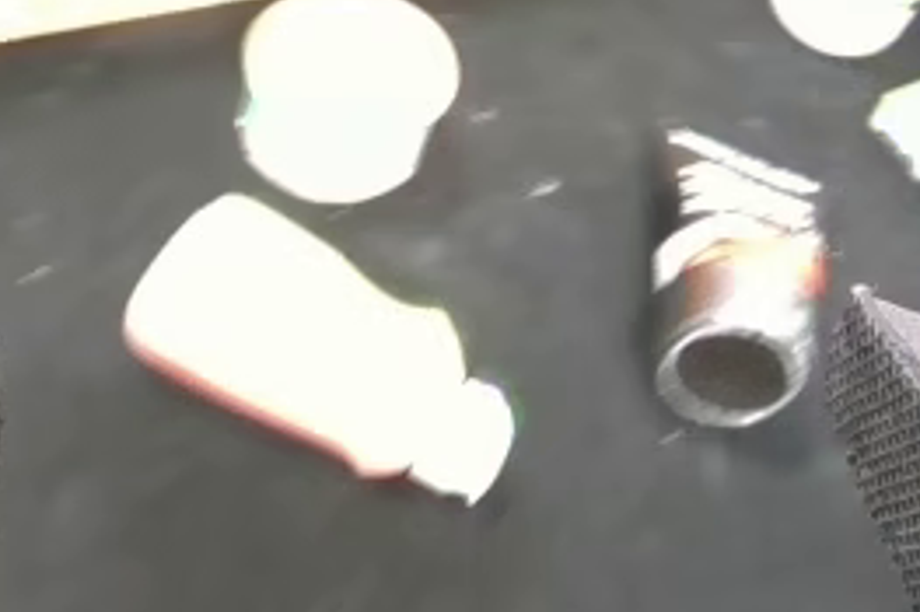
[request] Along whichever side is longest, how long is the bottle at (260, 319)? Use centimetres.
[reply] 11.4 cm.
